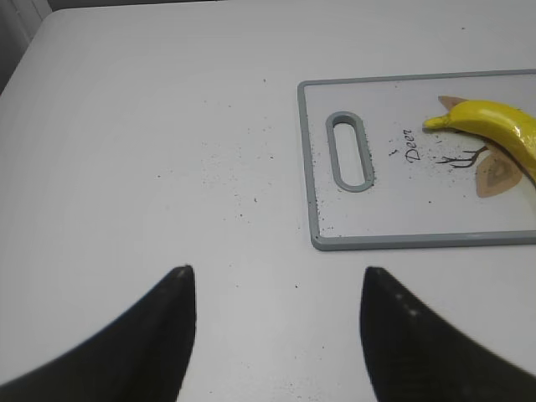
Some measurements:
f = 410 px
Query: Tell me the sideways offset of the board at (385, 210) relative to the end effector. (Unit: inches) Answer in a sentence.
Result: Measured left/right from the fingertips, the board at (385, 210) sits 4.1 inches right.
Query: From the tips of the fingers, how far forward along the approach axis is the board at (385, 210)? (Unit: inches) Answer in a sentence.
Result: To be level with the board at (385, 210), the gripper must still advance 10.0 inches.
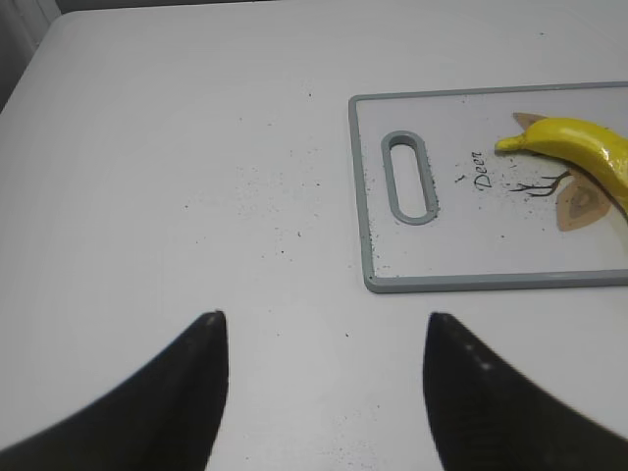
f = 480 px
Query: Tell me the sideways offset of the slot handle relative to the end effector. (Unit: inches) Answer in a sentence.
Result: Measured left/right from the fingertips, the slot handle sits 3.2 inches right.
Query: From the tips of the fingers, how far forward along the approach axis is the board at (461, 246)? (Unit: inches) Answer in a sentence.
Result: To be level with the board, the gripper must still advance 10.0 inches.
